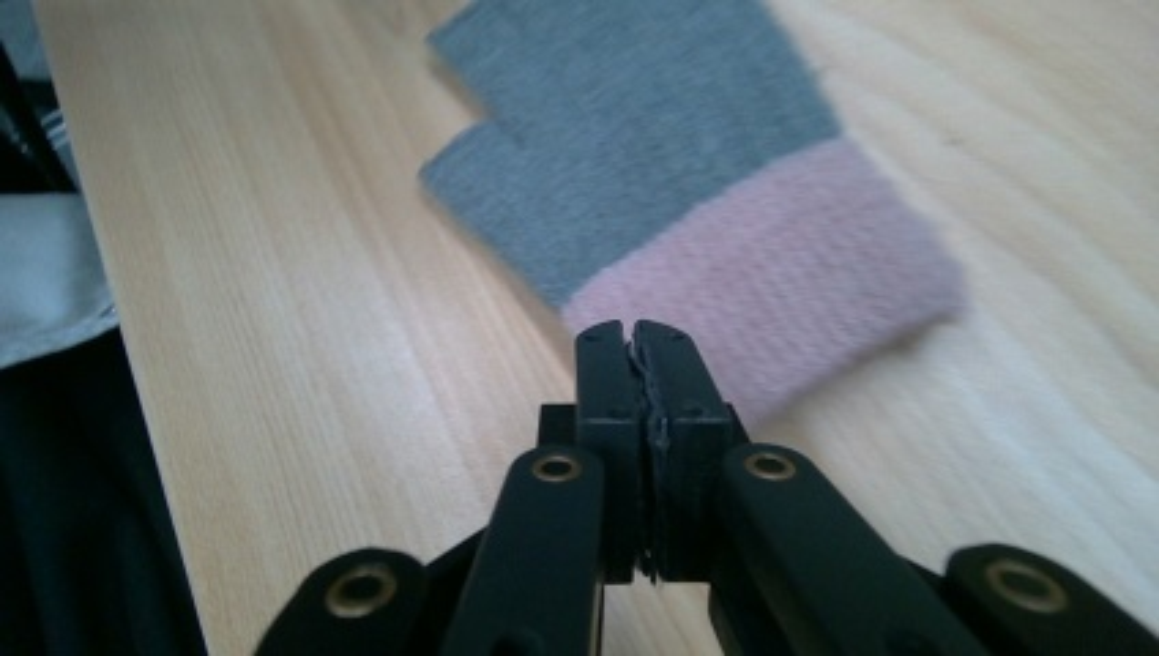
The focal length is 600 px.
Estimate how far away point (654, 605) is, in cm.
13.4
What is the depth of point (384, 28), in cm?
20.0
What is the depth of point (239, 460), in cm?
16.5
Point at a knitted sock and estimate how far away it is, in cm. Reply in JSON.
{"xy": [662, 181], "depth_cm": 15.1}
